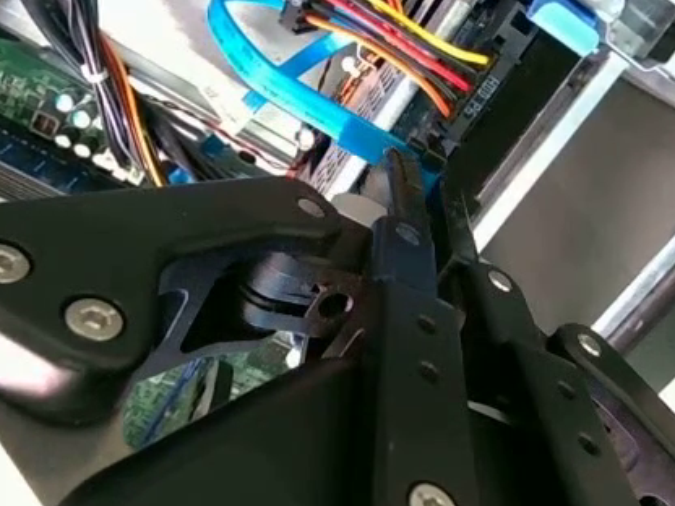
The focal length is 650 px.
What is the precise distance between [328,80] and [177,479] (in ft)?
0.73

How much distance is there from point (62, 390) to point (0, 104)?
272 millimetres

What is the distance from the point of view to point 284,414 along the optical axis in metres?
0.08

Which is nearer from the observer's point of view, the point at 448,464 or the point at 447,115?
the point at 448,464

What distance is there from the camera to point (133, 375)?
74 mm

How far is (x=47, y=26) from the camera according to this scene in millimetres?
220

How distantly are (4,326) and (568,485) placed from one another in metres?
0.07

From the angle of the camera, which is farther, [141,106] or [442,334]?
[141,106]

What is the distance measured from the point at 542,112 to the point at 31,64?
233mm

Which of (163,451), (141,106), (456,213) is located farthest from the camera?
(141,106)

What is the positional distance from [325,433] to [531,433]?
29 millimetres

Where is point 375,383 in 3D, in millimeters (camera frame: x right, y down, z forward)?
(5, 16, 81)

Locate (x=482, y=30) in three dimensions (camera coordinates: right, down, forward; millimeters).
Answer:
(37, -56, 158)

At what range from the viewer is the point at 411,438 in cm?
7.3

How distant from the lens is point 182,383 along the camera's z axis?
14.10 inches

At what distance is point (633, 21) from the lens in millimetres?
145

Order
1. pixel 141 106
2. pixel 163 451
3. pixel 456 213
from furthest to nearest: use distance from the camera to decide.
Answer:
pixel 141 106
pixel 456 213
pixel 163 451

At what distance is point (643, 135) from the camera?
0.23 m

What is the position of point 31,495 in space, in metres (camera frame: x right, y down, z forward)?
(-0.030, 0.024, 0.065)

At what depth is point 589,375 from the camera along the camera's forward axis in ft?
0.36

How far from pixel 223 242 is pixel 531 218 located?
214 mm

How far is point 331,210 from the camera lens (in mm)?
119

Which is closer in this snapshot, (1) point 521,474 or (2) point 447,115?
(1) point 521,474
